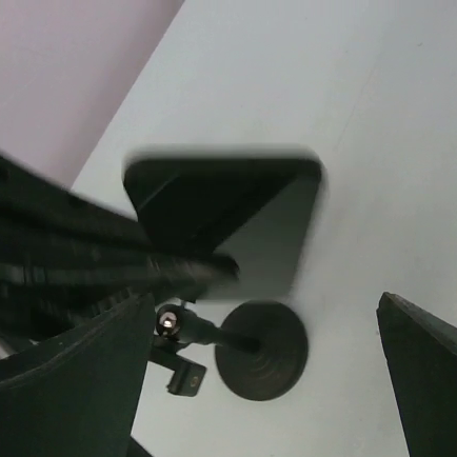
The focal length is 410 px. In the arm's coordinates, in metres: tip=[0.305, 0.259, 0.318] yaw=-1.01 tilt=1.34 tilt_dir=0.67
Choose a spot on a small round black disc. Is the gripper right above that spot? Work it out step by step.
Small round black disc: at (260, 376)
Going straight down, the gripper lands at: (400, 389)
Error right in the picture ≈ -0.144 m
Error up in the picture ≈ 0.021 m
Picture right, in the arm's axes = (cos(yaw), sin(yaw)) = (cos(-1.01), sin(-1.01)) = (0.532, -0.847)
Picture up, in the arm's axes = (-sin(yaw), cos(yaw)) = (0.847, 0.532)
Move = error right × picture right + error up × picture up = -0.144 × (0.532, -0.847) + 0.021 × (0.847, 0.532) = (-0.059, 0.133) m
Goal = tip + move = (0.305, 0.259) + (-0.059, 0.133) = (0.246, 0.392) m
Length of the move = √((-0.059)² + 0.133²) = 0.145 m
Lined up (within 0.02 m)? 0.145 ≥ 0.02, so no
